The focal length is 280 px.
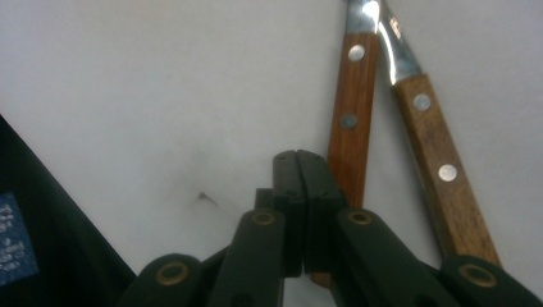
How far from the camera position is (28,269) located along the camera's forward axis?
141 millimetres

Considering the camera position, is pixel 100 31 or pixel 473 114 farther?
pixel 100 31

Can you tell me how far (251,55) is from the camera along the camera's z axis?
0.126 m

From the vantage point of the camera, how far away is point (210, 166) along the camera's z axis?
12.2cm

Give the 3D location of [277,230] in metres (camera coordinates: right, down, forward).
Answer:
(0.001, 0.017, 0.062)

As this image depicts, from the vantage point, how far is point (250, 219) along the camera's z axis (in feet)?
0.217

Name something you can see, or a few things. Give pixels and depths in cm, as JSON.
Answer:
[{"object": "fork handle", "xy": [348, 128], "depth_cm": 10.7}, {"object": "knife handle", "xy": [437, 159], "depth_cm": 10.1}]

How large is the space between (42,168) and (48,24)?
74 mm

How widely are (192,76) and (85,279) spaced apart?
0.109 meters

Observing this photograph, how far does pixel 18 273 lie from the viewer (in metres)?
0.141

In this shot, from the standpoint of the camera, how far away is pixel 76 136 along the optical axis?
0.433 feet

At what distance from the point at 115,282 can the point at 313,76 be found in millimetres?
127

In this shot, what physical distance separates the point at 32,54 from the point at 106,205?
0.089m

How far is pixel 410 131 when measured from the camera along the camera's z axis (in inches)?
4.20

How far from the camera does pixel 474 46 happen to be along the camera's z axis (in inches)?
4.47

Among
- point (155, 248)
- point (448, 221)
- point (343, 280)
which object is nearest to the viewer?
point (343, 280)

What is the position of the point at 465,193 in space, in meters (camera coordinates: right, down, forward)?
(0.069, 0.014, 0.098)

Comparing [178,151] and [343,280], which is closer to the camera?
[343,280]
